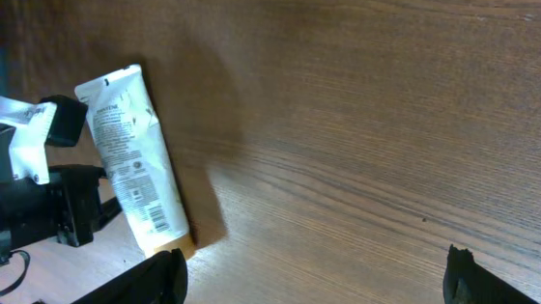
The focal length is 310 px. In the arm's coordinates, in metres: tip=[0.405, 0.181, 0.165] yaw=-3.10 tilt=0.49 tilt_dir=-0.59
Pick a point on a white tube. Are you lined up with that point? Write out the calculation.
White tube: at (121, 117)
Spot straight below the gripper: (391, 171)
Error right in the image ≈ -0.265 m
Error up in the image ≈ 0.041 m
Image right, in the arm's axes = (cos(yaw), sin(yaw)) = (cos(-3.10), sin(-3.10)) = (-0.999, -0.042)
Image up, in the arm's axes = (-sin(yaw), cos(yaw)) = (0.042, -0.999)
Move = error right × image right + error up × image up = -0.265 × (-0.999, -0.042) + 0.041 × (0.042, -0.999) = (0.266, -0.030) m
Goal = tip + move = (0.405, 0.181) + (0.266, -0.030) = (0.671, 0.151) m
Distance to move = √(0.266² + (-0.030)²) = 0.268 m
Lined up (within 0.02 m)? 0.268 ≥ 0.02, so no
